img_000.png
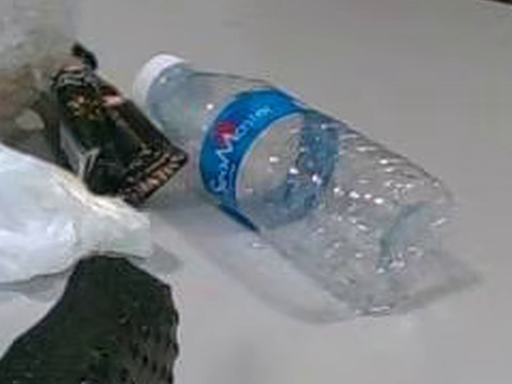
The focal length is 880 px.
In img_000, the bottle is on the right.
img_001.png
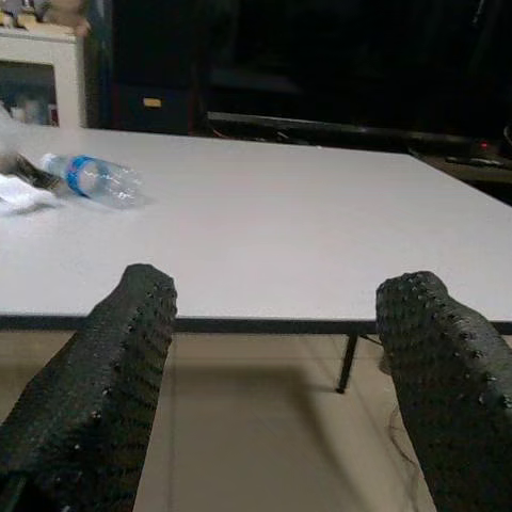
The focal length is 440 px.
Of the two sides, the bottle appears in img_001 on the left.
